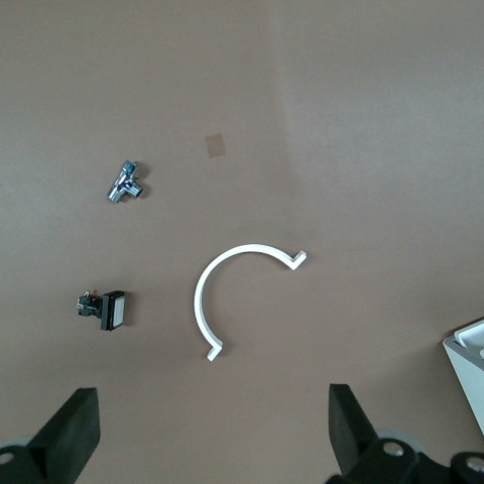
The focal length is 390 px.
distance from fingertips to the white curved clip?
14.8in
